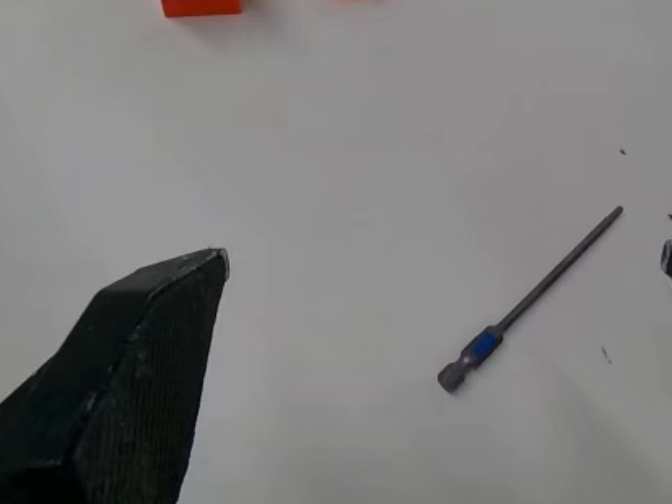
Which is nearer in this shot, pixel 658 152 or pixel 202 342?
pixel 202 342

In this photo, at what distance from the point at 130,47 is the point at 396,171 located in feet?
0.402

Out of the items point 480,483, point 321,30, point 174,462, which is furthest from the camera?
point 321,30

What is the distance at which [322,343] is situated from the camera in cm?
21.0

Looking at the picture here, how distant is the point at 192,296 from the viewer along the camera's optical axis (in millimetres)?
88

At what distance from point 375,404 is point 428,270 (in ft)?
0.166

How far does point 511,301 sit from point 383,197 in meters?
0.060

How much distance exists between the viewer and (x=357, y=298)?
219 mm

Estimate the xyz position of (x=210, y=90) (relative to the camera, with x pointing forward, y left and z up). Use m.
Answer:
(0.257, 0.050, 0.065)

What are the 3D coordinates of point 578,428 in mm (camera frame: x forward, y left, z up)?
(201, -78, -57)

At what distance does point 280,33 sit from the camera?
269 millimetres

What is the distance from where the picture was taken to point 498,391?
0.680ft

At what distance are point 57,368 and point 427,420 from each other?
0.151 m

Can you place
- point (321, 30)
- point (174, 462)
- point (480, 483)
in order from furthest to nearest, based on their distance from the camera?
1. point (321, 30)
2. point (480, 483)
3. point (174, 462)

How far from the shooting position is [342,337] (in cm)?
21.2

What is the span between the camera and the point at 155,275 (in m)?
0.087

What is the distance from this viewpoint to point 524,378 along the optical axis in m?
0.209

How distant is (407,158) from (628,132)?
0.094m

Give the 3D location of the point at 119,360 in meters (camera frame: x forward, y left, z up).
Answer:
(0.068, 0.022, -0.011)

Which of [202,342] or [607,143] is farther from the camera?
[607,143]

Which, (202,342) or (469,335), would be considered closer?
(202,342)

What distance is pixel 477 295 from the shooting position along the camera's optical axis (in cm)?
22.1

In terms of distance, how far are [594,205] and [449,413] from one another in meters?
0.099
